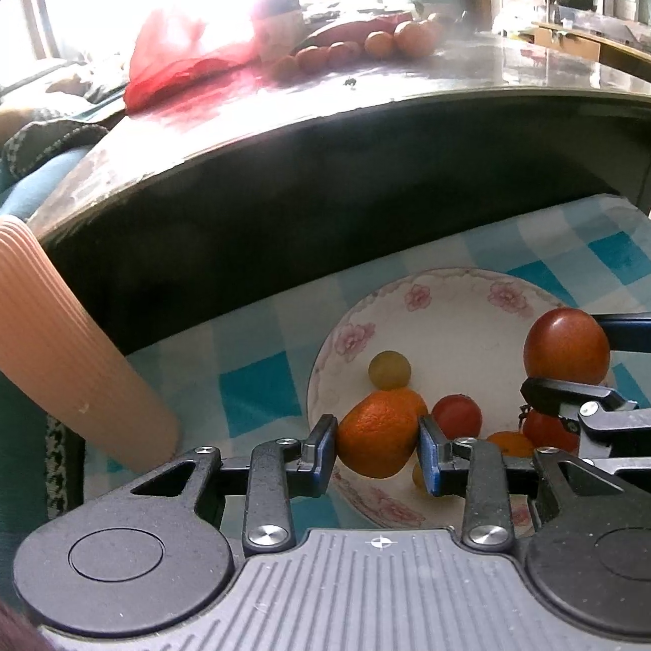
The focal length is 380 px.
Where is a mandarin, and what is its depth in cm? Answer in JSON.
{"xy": [378, 433], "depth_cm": 13.6}
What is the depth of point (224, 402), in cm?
24.9
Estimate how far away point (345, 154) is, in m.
0.22
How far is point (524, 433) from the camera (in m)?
0.19
